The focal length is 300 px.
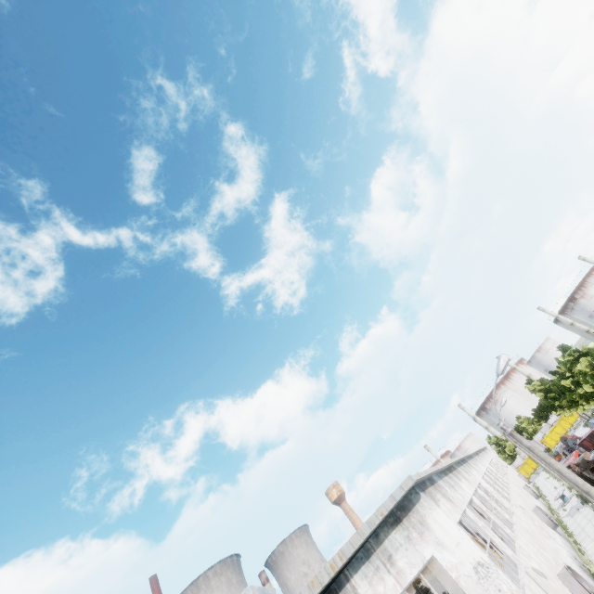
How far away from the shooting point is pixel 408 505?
12531mm

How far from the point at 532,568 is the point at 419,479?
23.4ft

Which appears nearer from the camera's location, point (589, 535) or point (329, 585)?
point (329, 585)

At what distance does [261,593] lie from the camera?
6.54 m

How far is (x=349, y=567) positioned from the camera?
1284 centimetres

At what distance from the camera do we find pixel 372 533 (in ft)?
42.9

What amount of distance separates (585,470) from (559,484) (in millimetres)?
22390

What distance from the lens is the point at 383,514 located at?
40.5ft

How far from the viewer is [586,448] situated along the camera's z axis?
33.8 m

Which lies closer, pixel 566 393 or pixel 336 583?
pixel 336 583

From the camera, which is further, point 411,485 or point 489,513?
point 489,513

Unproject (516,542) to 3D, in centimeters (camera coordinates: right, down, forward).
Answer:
(1204, 1347, 1630)

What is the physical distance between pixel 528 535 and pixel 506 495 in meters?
9.98

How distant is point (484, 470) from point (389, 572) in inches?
1047

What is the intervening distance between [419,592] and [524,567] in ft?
95.9

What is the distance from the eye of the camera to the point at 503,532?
55.6ft

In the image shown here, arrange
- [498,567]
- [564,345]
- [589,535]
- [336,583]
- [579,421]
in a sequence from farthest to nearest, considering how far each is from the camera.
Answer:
[579,421] → [564,345] → [589,535] → [336,583] → [498,567]

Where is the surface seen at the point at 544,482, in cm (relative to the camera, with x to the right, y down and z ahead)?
(4635, 3470, 5566)

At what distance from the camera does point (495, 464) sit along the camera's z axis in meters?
45.5

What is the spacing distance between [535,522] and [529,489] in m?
22.9

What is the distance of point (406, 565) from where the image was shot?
466 inches

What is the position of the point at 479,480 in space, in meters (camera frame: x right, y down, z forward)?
(15.08, 15.16, 24.56)

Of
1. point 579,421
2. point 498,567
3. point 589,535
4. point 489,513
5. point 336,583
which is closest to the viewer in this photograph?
point 498,567
